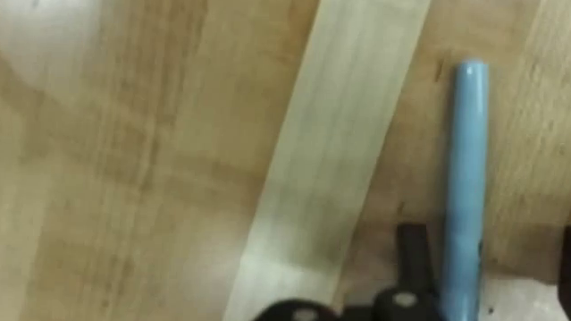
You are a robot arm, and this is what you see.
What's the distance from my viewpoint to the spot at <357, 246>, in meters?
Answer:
0.169
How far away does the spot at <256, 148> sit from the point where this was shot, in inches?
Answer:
6.7
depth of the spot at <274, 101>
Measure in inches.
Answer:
6.7
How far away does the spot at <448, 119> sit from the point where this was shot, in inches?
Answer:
6.4
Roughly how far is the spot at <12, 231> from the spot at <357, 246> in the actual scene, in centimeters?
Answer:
9.0
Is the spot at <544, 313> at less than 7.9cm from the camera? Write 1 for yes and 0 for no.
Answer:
0
